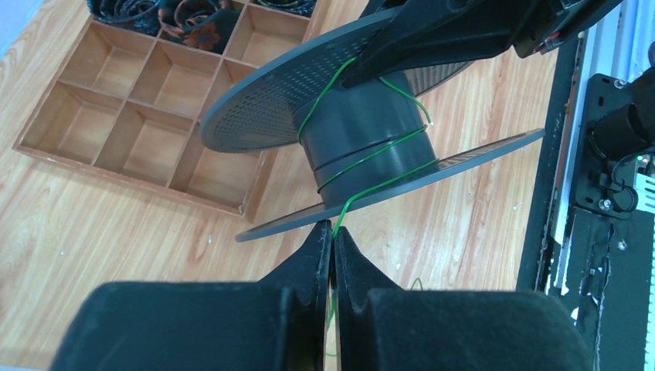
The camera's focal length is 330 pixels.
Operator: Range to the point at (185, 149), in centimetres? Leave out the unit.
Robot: 36.4
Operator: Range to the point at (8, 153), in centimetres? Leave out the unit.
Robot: 39.8
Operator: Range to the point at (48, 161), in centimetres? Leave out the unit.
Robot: 35.8
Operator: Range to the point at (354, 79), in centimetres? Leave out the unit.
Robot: 16.4
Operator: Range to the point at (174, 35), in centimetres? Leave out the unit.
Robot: 37.9
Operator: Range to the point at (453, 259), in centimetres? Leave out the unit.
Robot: 39.0
